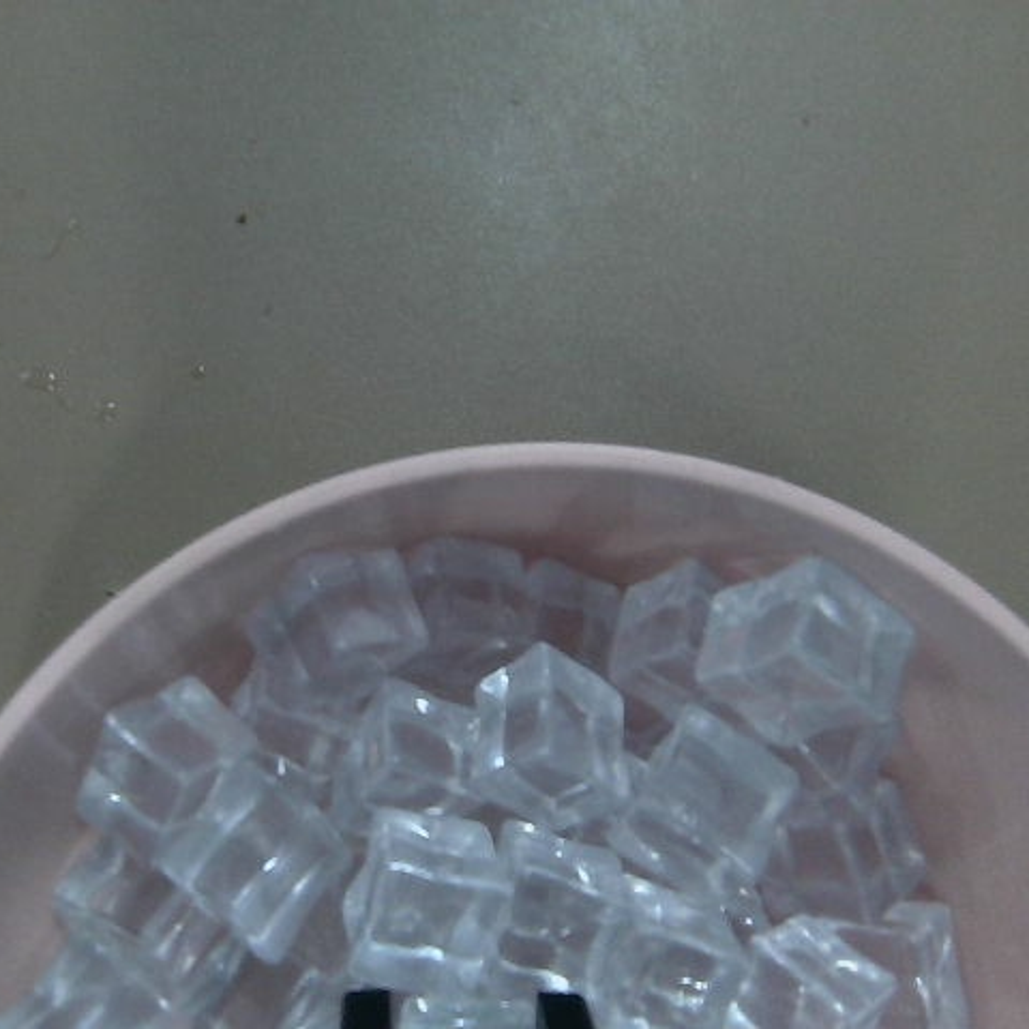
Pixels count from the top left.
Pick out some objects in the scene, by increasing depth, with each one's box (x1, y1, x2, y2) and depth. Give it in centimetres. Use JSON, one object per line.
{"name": "clear plastic cube", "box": [697, 557, 915, 746], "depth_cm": 15.4}
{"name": "clear plastic cube", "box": [343, 810, 510, 995], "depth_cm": 17.1}
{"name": "clear plastic cube", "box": [487, 821, 628, 997], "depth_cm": 17.4}
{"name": "clear plastic cube", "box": [587, 877, 748, 1029], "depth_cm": 17.4}
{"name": "clear plastic cube", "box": [609, 560, 722, 725], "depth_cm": 17.4}
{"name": "clear plastic cube", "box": [77, 677, 257, 864], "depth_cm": 17.5}
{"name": "clear plastic cube", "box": [56, 838, 247, 1012], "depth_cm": 17.5}
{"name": "clear plastic cube", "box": [607, 707, 797, 898], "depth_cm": 17.5}
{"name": "clear plastic cube", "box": [249, 549, 429, 680], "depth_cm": 17.6}
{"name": "clear plastic cube", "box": [159, 761, 352, 963], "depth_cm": 17.6}
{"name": "clear plastic cube", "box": [725, 915, 896, 1029], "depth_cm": 17.7}
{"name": "clear plastic cube", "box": [472, 643, 630, 832], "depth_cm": 17.8}
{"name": "clear plastic cube", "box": [332, 680, 478, 834], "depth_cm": 17.9}
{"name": "clear plastic cube", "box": [834, 900, 971, 1029], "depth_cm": 18.0}
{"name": "clear plastic cube", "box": [761, 780, 926, 922], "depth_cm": 18.1}
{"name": "clear plastic cube", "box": [397, 538, 534, 703], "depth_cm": 18.3}
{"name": "clear plastic cube", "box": [525, 560, 620, 675], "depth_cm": 18.6}

